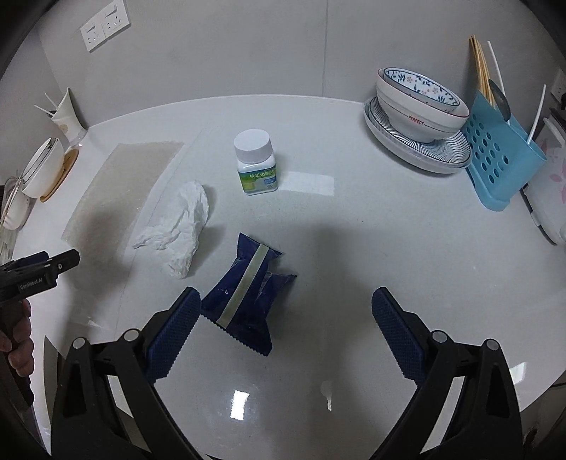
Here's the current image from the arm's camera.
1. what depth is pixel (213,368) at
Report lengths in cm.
Approx. 16.1 cm
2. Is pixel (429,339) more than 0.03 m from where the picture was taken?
Yep
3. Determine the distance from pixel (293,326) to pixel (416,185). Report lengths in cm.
Approx. 23.0 cm
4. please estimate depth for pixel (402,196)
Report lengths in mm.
Approx. 240 mm
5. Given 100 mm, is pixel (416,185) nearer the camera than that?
Nope
